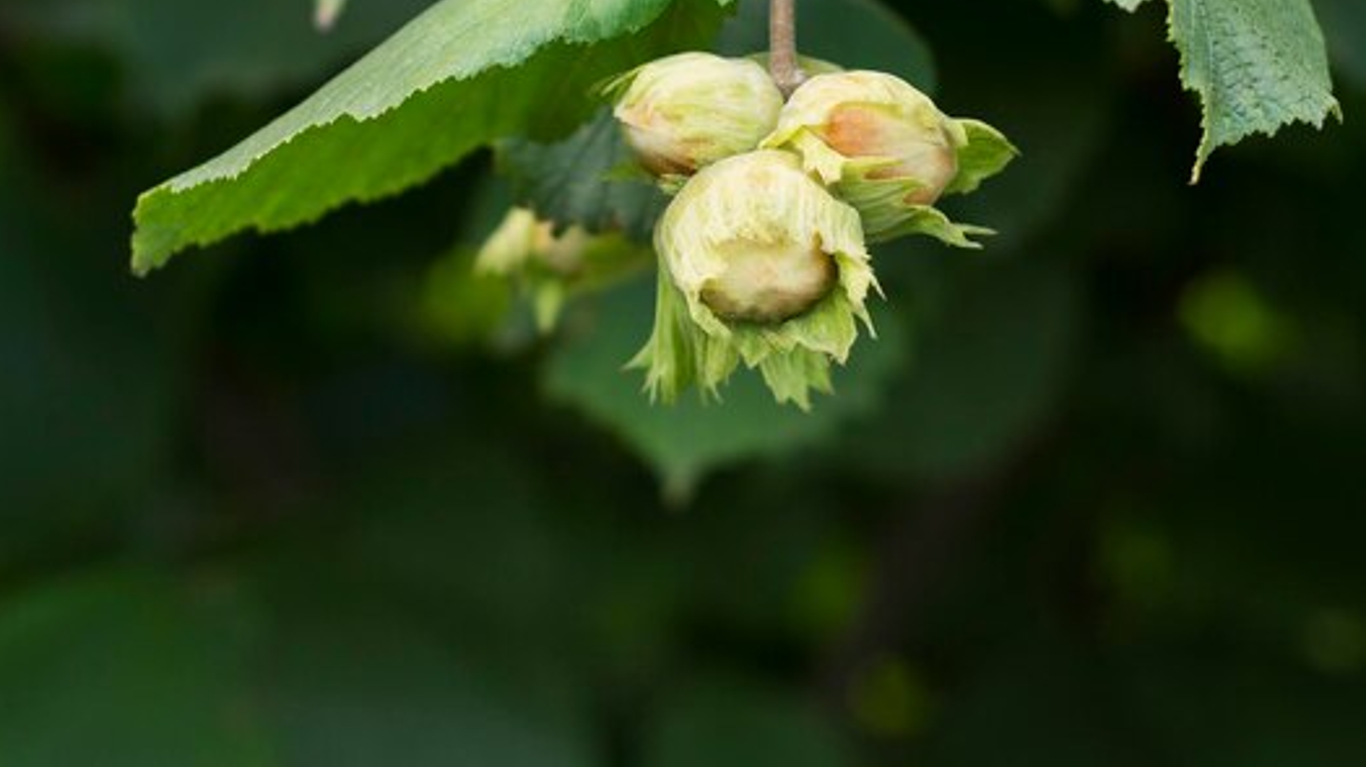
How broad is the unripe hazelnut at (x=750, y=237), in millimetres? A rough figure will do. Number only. 18
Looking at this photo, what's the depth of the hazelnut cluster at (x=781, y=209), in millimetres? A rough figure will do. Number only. 322
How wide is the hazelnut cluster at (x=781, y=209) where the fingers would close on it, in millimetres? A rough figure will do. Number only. 40
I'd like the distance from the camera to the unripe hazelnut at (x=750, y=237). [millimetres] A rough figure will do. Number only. 322
